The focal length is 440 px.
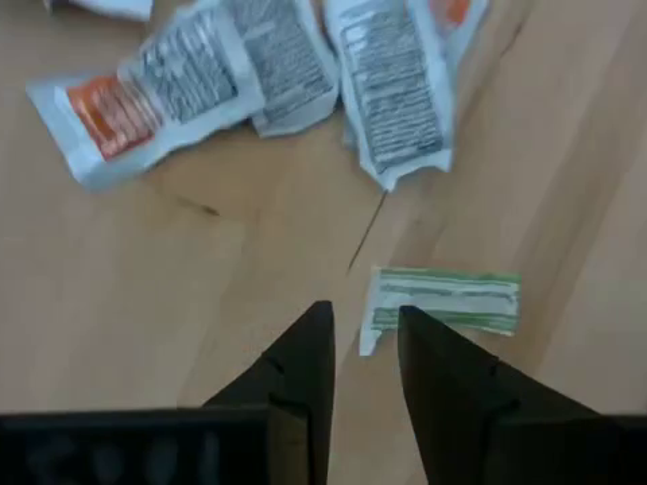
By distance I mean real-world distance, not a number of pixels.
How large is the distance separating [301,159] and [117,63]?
5.7 cm

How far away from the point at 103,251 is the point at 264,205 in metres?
0.050

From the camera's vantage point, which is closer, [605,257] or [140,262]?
[140,262]

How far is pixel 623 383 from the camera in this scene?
0.181 m

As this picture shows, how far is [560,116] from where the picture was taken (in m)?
0.152

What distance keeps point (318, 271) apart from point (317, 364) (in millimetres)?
72

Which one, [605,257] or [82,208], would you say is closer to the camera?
[82,208]

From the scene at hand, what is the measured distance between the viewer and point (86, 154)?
123 mm

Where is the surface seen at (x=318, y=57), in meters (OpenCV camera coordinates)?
(-0.001, -0.054, 0.127)

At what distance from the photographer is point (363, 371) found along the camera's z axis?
154mm

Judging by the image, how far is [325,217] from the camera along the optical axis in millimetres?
141

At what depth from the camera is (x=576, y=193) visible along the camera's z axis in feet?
0.523

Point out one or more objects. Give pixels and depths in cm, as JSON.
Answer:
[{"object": "green-printed packet", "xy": [449, 299], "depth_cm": 15.5}]

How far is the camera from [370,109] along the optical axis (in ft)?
0.424

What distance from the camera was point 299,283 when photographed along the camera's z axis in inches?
5.65

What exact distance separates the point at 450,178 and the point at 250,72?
7.3 centimetres

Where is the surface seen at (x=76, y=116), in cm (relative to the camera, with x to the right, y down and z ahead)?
(-6.8, -3.5, 12.1)

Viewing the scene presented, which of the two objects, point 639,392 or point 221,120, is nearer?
point 221,120
